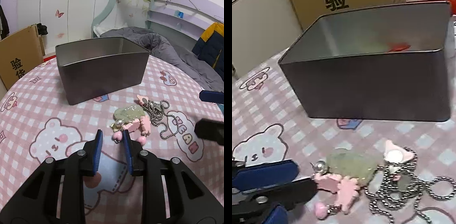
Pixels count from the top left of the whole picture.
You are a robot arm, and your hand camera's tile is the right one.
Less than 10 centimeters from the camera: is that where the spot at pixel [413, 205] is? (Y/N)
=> N
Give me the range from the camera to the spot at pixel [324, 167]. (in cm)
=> 21.2 centimeters
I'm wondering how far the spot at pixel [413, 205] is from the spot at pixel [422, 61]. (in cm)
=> 9.8 centimeters
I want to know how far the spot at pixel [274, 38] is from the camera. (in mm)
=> 1085 millimeters
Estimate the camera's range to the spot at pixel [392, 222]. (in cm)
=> 15.9 centimeters
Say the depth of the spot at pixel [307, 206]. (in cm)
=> 19.1 centimeters
